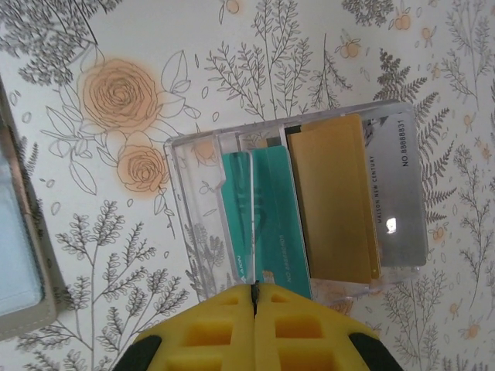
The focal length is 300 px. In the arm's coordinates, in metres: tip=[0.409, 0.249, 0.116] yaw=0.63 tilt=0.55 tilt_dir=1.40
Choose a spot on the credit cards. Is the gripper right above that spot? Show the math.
Credit cards: pixel (332, 198)
Where the gripper would land: (185, 235)
Gap right in the picture ≈ 0.068 m
Gap up in the picture ≈ 0.024 m
Picture right, in the arm's axes = (cos(yaw), sin(yaw)) = (cos(0.63), sin(0.63)) = (0.808, 0.589)
Picture up, in the arm's axes = (-sin(yaw), cos(yaw)) = (-0.589, 0.808)
Move = gap right * picture right + gap up * picture up = 0.068 * (0.808, 0.589) + 0.024 * (-0.589, 0.808) = (0.041, 0.059) m
Goal = tip + move = (0.409, 0.249) + (0.041, 0.059) = (0.450, 0.308) m
Length of the move = sqrt(0.041^2 + 0.059^2) = 0.072 m
Lined up (within 0.02 m)? 0.072 >= 0.02, so no
